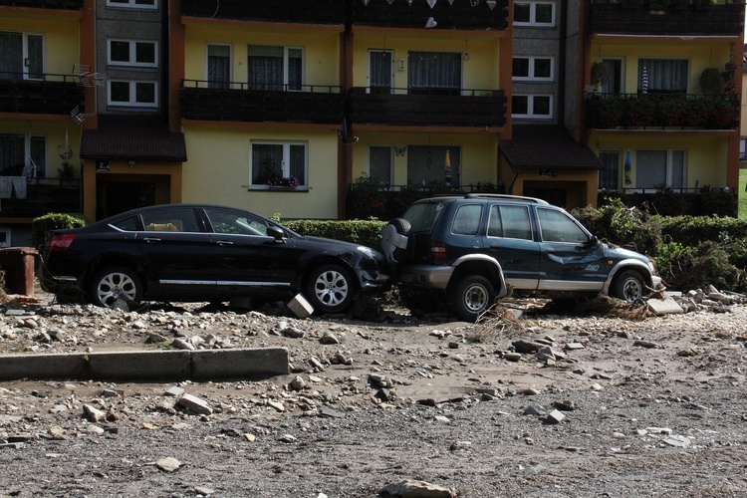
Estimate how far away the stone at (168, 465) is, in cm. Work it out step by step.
Opposite edges: (154, 463), (181, 465)
True size ~ 17.8 cm
Size in pixels = sqrt((181 - 154)**2 + (465 - 463)**2) = 27 px
Focal length ~ 920 px
Depth = focal length * true size / size in pixels = 920 * 17.8 / 27 = 606.5 cm
